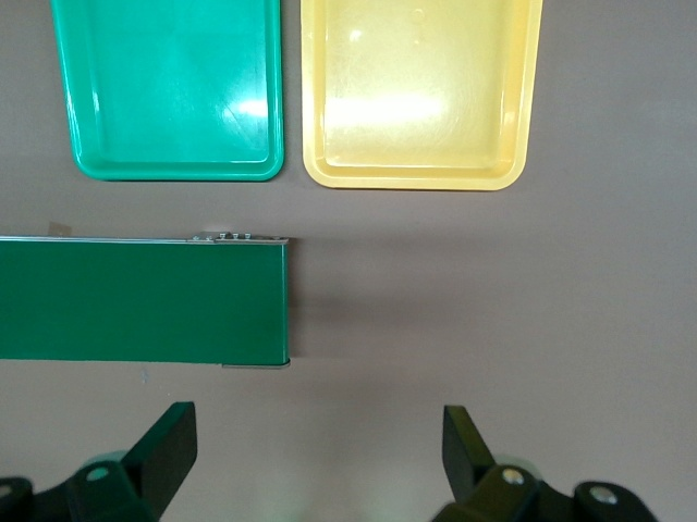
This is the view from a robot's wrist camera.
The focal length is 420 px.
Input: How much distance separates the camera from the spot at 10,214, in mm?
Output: 543 millimeters
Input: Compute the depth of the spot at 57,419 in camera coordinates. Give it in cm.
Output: 61.2 centimeters
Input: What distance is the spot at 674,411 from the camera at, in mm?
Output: 607 millimeters
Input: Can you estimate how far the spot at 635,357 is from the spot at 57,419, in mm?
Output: 837 millimeters
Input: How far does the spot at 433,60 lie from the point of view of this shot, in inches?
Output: 19.6 inches
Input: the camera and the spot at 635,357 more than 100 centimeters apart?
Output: no
